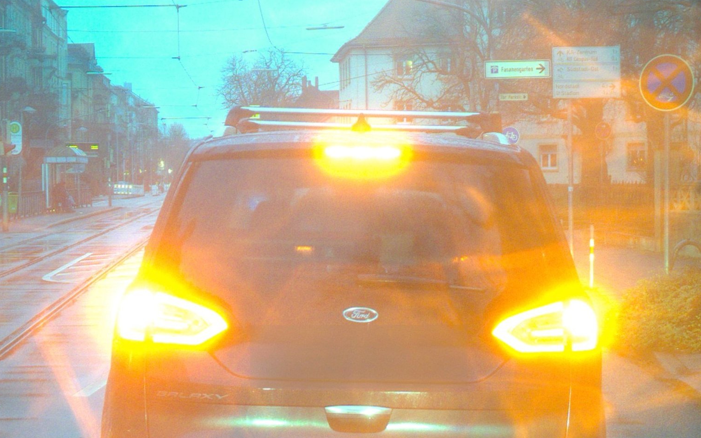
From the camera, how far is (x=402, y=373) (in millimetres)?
5156

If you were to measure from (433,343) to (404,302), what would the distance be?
166 millimetres

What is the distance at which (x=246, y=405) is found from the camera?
513cm

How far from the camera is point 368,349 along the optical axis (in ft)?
17.0

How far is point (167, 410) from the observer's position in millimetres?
5207

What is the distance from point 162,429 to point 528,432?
1201 millimetres

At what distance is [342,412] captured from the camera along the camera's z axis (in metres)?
5.15

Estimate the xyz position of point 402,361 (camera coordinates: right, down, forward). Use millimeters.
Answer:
(168, 462, 5184)

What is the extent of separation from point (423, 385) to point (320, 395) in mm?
341

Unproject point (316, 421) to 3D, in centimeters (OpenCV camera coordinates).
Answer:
(-11, 65, 516)

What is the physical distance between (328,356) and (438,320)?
1.24 ft

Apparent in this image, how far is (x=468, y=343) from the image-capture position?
519cm

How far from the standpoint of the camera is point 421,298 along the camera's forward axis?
17.0ft

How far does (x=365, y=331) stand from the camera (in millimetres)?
5166

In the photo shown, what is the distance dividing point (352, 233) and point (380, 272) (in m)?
0.17

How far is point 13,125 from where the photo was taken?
46891mm

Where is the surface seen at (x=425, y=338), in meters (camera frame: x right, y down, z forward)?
(0.24, 0.39, 5.18)

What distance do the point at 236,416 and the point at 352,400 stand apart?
38cm
